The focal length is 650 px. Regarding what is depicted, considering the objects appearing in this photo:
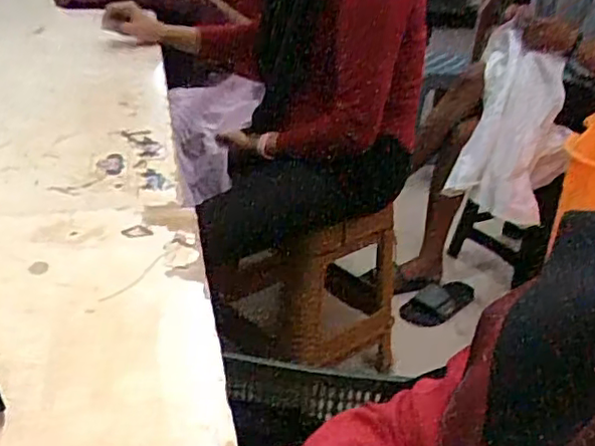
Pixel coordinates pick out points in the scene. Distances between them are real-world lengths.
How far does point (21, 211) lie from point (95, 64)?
2.148 feet

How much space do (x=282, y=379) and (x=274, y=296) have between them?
366 mm

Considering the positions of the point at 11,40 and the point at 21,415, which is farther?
the point at 11,40

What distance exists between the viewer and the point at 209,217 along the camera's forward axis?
1.291 metres

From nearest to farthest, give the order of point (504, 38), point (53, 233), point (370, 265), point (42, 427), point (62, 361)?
point (42, 427) → point (62, 361) → point (53, 233) → point (504, 38) → point (370, 265)

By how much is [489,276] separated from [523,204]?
17.56 inches

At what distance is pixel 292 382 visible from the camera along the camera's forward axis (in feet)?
3.888

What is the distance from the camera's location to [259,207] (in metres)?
1.327

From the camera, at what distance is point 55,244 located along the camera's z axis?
63.2 centimetres

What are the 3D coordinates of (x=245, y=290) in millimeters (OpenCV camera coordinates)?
(-119, 156, 1483)

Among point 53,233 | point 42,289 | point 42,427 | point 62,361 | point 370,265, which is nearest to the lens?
point 42,427

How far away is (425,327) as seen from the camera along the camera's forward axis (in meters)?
1.699

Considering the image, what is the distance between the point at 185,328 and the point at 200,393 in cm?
8.2

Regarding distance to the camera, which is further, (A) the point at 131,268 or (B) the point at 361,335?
(B) the point at 361,335

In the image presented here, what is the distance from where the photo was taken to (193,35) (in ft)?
4.536

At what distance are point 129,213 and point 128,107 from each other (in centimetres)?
37.8

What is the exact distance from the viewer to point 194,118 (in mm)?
1400

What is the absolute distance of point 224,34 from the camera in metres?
1.437

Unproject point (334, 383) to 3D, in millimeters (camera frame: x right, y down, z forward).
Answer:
(68, 296, 1191)

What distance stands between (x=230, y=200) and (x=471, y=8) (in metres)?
1.693

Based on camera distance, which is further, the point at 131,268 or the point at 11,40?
the point at 11,40

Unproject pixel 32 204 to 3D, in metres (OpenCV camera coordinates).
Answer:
(-0.295, -0.021, 0.720)

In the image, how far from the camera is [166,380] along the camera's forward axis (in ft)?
1.607
